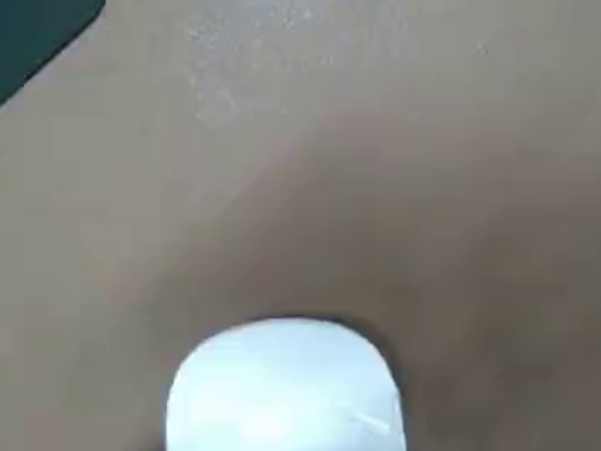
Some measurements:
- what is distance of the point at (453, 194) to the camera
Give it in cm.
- Around 15.7 centimetres
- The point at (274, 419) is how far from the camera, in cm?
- Around 15.1 centimetres
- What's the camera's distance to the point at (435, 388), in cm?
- Around 16.3 centimetres
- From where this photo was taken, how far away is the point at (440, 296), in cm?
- Around 16.1 centimetres
